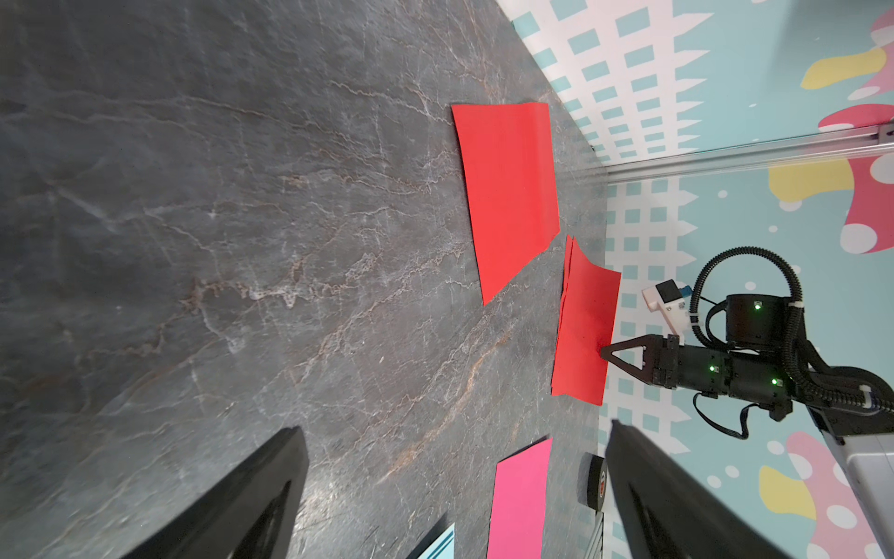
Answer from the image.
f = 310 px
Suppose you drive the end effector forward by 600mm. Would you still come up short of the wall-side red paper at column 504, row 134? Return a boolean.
false

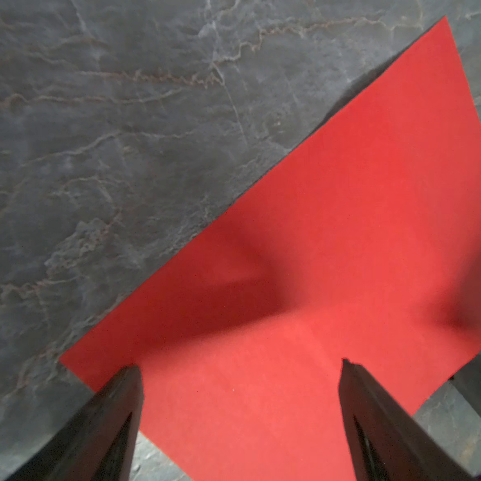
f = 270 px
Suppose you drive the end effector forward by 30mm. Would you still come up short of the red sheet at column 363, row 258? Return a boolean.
true

